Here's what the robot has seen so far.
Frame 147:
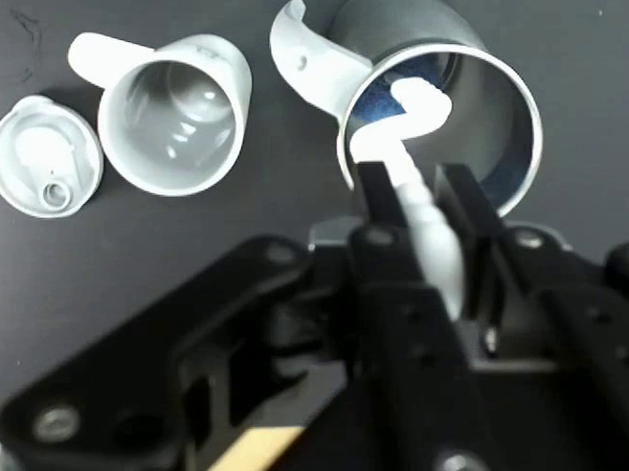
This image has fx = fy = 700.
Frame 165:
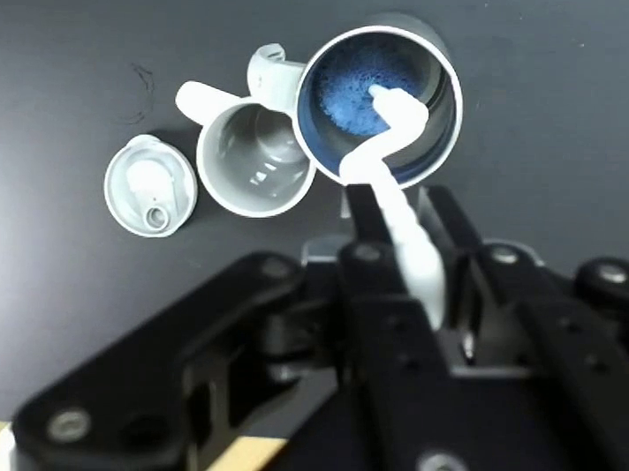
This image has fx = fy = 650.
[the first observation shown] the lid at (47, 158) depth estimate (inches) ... 21
